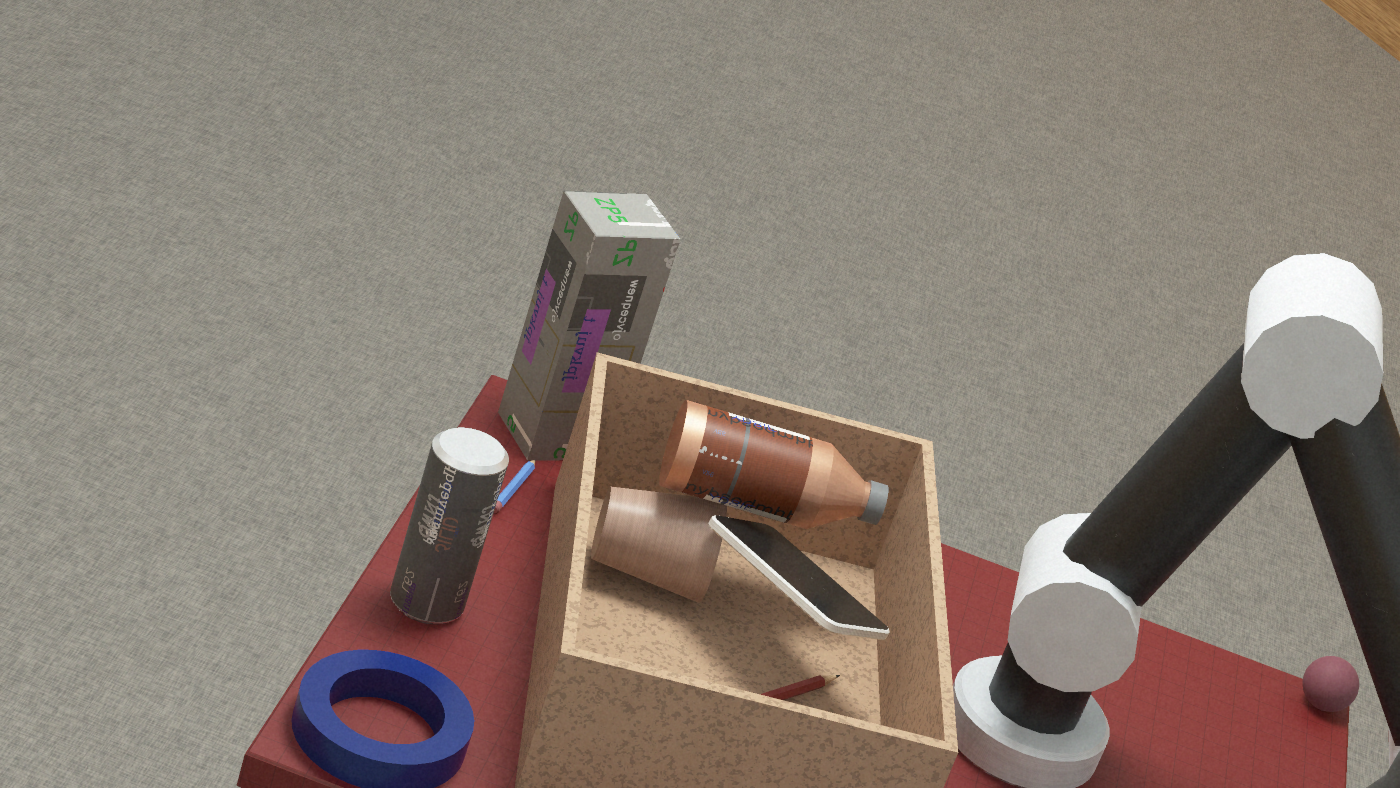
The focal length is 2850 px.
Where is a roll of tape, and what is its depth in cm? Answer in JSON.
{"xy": [369, 754], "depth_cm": 178.7}
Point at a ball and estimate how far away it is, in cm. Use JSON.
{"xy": [1330, 683], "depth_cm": 217.1}
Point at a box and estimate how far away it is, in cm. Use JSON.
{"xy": [585, 311], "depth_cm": 211.2}
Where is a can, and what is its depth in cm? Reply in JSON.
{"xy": [449, 525], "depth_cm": 191.6}
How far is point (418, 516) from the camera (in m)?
1.93
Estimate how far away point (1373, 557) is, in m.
1.83
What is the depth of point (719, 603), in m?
2.08
